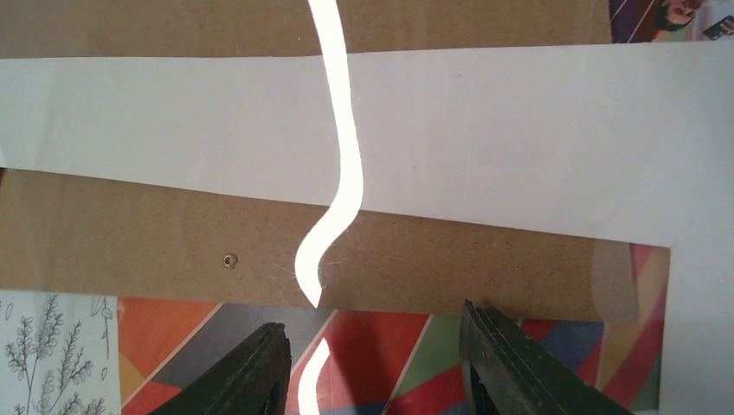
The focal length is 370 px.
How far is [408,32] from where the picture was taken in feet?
0.376

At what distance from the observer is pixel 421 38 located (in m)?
0.112

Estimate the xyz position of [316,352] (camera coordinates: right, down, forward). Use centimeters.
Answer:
(-1.5, 4.1, 10.8)

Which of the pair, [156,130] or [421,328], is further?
[156,130]

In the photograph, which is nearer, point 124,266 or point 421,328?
point 421,328

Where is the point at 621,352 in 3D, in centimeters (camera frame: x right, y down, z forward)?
(5.8, 3.2, 8.4)

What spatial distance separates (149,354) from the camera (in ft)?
0.423

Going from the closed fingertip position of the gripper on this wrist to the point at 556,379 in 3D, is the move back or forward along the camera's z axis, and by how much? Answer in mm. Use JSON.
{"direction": "back", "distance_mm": 37}

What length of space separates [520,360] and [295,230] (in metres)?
0.073

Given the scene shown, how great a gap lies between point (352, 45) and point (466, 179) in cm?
5.9

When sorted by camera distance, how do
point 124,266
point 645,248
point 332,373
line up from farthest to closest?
point 124,266
point 332,373
point 645,248

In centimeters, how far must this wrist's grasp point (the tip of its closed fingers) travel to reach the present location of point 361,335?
1.0

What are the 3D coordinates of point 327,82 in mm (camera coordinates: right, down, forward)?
(-13, -42, 120)

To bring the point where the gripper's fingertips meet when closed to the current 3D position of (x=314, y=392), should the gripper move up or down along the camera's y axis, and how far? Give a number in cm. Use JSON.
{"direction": "down", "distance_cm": 1.8}

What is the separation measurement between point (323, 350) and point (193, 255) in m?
0.056

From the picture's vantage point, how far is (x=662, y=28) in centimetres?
9.4

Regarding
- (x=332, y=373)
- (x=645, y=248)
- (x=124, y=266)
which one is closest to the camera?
(x=645, y=248)

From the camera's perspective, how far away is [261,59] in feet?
0.430

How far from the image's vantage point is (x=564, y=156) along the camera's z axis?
0.094 meters

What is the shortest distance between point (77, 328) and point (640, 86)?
7.97 inches

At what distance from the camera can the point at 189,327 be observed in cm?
12.5

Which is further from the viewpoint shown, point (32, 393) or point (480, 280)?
point (32, 393)

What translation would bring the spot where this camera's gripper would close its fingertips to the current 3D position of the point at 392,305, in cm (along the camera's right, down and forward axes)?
(0.5, -0.8, 0.7)

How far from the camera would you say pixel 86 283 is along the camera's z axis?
0.141m

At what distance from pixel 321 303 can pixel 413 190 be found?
0.042 meters

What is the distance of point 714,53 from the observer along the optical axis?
89 millimetres
